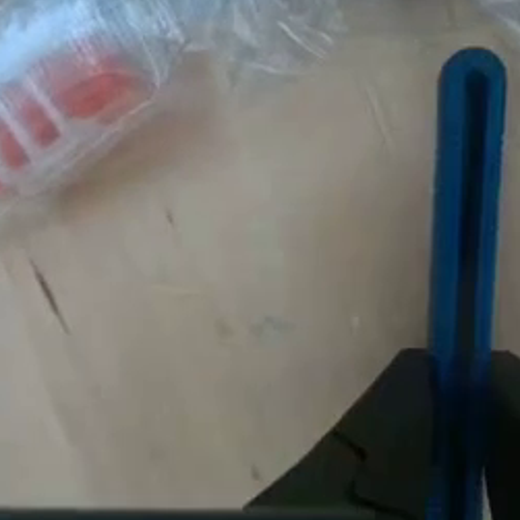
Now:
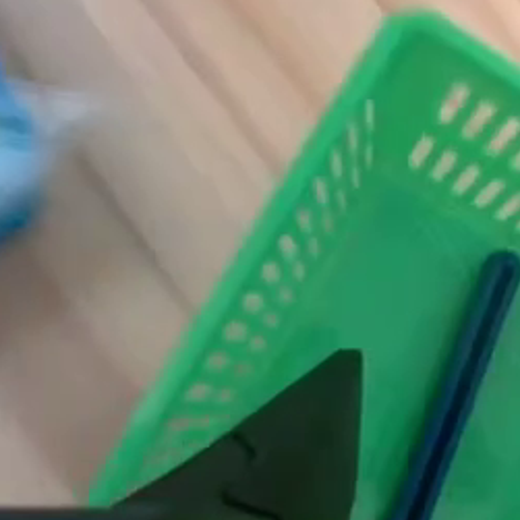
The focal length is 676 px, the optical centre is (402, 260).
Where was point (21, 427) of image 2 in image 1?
out of view
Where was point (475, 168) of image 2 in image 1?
out of view
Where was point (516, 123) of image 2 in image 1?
out of view
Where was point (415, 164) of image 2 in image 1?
out of view
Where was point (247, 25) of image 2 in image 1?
out of view
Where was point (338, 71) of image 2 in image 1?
out of view
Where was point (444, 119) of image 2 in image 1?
out of view
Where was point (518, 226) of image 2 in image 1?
out of view
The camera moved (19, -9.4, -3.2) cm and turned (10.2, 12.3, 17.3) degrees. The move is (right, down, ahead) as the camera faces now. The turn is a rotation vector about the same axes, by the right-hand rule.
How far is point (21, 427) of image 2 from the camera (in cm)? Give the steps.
In image 1: out of view, so can't triangulate
Depth ≈ 16.6 cm
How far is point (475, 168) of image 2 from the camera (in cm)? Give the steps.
In image 1: out of view, so can't triangulate
Depth ≈ 17.6 cm
